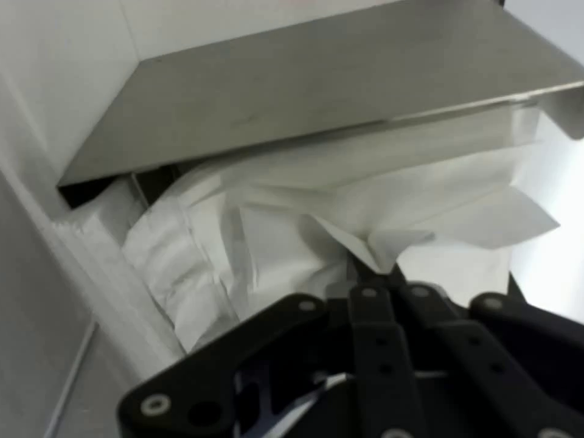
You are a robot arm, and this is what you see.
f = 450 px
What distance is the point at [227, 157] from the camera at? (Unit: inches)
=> About 6.0 in.
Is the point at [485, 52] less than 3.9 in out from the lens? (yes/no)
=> No.
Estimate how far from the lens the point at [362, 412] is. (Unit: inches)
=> Around 3.0 in.
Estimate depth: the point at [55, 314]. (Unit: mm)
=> Roughly 174 mm.
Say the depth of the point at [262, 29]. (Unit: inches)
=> Maybe 8.7 in.
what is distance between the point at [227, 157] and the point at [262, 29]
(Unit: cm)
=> Around 10.0 cm, point to point.
